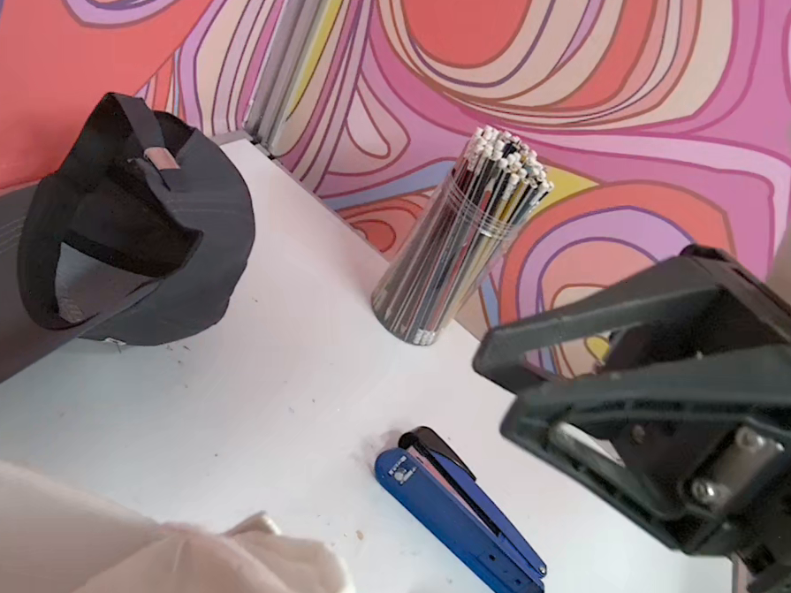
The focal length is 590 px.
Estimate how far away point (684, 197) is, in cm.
57.4
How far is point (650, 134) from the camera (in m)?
0.569
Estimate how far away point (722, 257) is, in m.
0.209
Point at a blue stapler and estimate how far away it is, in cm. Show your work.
Position in the image: (427, 477)
Edge pixels: (443, 543), (488, 497)
Apparent size = √((488 - 443)² + (543 - 497)²) = 64 px
Physical size ≈ 5.0 cm
Depth = focal length · physical size / apparent size = 590 · 5.0 / 64 = 46.1 cm
